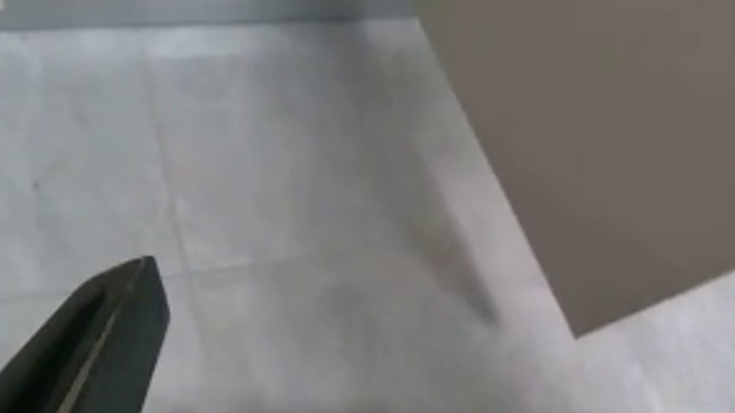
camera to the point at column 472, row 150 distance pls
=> 95.3 centimeters
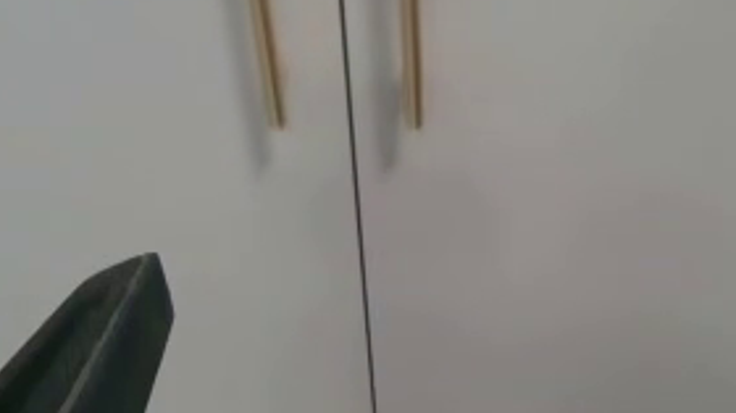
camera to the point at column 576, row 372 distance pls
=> 60.9 centimeters
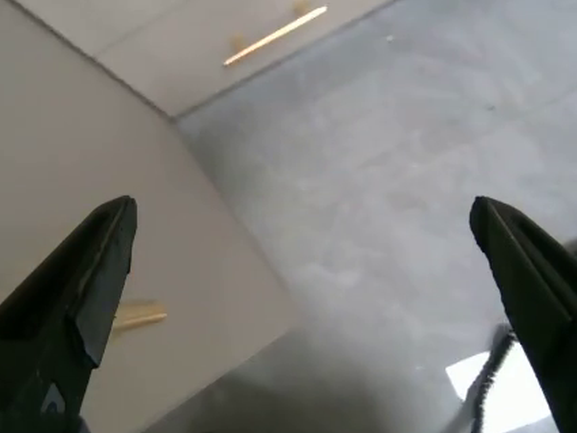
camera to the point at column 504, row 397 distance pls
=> 68.4 centimeters
